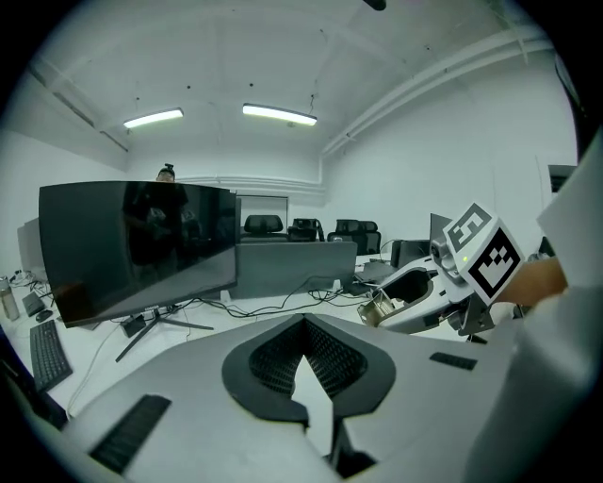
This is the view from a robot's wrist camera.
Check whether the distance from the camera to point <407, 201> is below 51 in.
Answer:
No
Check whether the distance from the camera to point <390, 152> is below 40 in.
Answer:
No
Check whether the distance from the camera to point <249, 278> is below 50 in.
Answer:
Yes
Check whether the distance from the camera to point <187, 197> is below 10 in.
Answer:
No
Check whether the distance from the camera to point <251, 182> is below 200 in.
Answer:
Yes
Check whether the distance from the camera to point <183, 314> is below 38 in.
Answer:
Yes
